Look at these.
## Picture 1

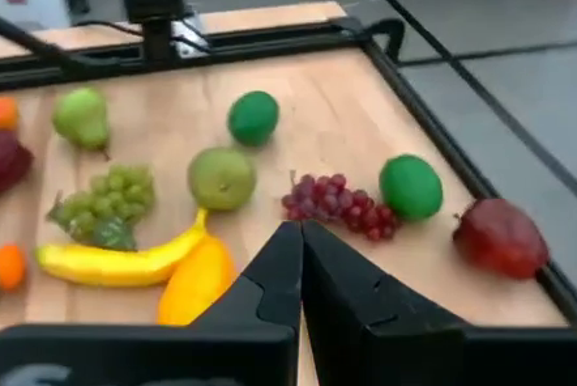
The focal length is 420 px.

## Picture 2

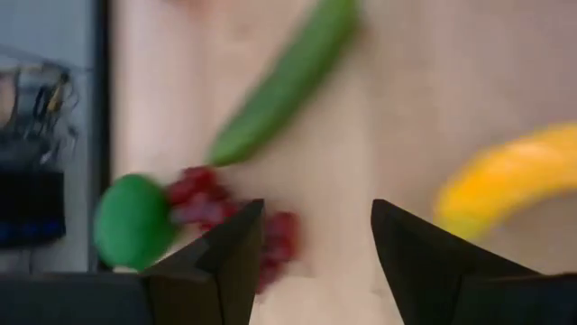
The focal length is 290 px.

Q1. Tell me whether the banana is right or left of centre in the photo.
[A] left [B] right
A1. B

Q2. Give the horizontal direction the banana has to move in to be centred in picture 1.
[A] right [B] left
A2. A

